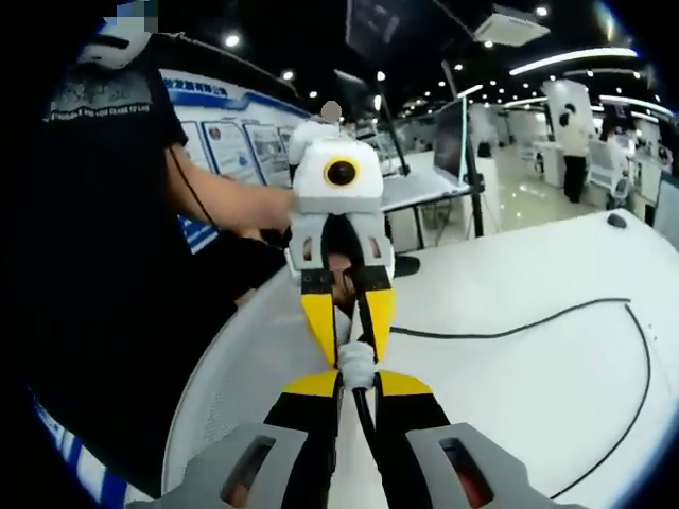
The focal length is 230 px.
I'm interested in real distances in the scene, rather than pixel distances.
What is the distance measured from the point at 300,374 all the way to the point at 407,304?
0.801 ft

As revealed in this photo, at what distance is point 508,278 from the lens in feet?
1.280

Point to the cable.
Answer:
(364, 408)

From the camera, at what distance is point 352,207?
17.3cm

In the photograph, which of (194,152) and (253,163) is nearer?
(194,152)

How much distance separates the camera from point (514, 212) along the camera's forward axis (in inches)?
88.39

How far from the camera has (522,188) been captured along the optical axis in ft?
9.182

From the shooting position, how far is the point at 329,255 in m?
0.198

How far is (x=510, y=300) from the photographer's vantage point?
33.9 centimetres

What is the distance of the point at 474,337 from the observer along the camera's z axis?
1.011 ft

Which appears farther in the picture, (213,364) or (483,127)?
(483,127)

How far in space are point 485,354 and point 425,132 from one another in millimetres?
5077

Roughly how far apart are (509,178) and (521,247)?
4.068 m

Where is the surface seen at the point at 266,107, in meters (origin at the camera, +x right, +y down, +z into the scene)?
(-1.070, -2.015, 2.243)

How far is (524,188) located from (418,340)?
3994 mm

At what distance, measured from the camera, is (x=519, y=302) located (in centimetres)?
32.6

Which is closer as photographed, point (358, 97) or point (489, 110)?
point (358, 97)

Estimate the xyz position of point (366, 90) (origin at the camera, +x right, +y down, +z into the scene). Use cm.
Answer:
(10.6, -109.2, 110.7)
